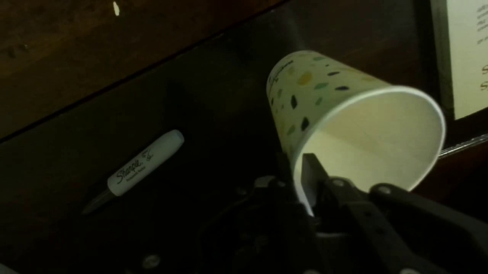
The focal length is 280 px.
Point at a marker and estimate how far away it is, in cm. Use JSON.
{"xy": [165, 147], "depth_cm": 25.2}
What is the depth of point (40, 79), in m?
0.215
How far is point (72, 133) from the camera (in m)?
0.245
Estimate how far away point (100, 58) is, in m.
0.212
